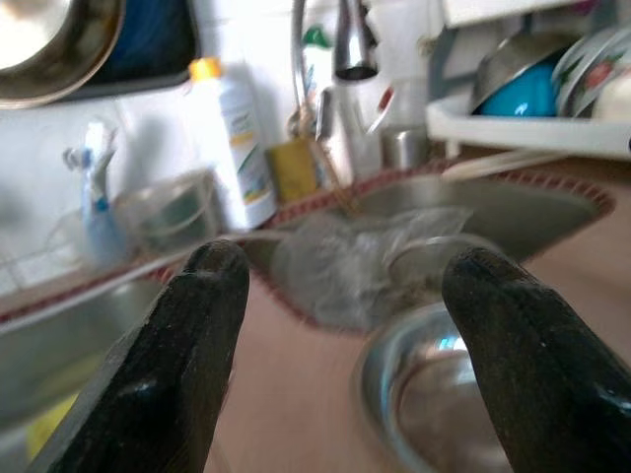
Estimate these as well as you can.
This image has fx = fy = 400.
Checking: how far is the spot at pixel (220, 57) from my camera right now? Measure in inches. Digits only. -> 22.3
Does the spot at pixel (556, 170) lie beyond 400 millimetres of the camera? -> Yes
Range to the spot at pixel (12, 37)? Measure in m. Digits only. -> 0.393
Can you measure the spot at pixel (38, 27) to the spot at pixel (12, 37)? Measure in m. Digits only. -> 0.027
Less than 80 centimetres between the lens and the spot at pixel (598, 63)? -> Yes
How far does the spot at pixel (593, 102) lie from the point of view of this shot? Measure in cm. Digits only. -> 51.7
